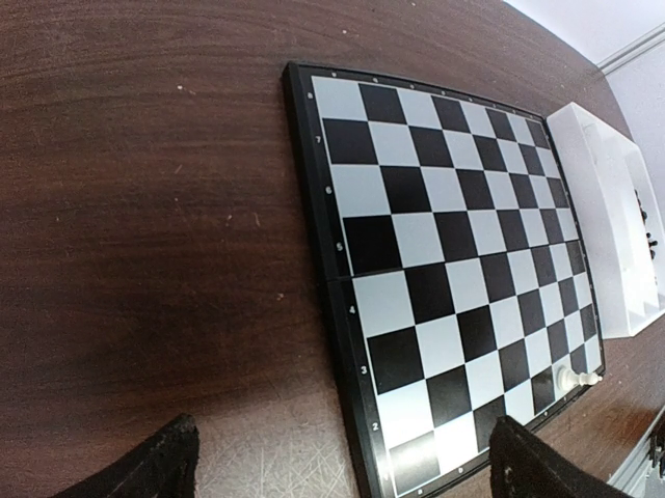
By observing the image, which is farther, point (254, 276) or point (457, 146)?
point (457, 146)

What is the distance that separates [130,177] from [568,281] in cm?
33.8

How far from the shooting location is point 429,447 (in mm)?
177

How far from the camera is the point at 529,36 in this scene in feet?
1.35

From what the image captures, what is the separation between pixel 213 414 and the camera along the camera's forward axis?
0.500 ft

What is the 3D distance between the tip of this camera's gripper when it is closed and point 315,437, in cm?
8.9

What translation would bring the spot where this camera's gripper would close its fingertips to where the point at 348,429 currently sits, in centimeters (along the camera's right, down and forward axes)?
(0.2, 3.9, 8.1)

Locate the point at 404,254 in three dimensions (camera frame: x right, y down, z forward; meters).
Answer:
(0.036, -0.003, 0.198)

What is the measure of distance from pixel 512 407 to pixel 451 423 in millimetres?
58

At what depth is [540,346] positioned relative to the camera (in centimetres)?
23.3

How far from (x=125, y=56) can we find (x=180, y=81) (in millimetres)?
45

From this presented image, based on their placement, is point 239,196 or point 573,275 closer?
point 239,196

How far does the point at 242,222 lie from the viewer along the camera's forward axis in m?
0.18

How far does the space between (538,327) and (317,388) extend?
0.17m

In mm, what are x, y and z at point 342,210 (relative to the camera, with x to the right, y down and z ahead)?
(0, -26, 188)

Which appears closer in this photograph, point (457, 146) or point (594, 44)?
point (457, 146)

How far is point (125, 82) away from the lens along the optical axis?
0.17 metres

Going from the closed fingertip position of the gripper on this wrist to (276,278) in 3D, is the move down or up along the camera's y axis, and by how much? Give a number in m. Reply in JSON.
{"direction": "up", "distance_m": 0.043}

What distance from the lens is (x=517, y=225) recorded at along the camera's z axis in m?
0.25

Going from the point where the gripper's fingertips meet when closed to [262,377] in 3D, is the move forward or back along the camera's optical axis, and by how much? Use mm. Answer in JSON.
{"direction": "forward", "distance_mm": 74}

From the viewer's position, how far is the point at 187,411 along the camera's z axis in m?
0.15

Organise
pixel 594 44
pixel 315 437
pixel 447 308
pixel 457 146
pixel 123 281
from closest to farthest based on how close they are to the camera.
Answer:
pixel 123 281, pixel 315 437, pixel 447 308, pixel 457 146, pixel 594 44

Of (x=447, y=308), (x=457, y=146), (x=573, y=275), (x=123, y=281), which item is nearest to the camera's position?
(x=123, y=281)

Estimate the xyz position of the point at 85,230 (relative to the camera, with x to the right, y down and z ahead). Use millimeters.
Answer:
(-129, -14, 144)

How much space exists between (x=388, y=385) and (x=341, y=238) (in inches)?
3.23

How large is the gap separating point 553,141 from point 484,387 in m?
0.30

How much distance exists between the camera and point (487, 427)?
197mm
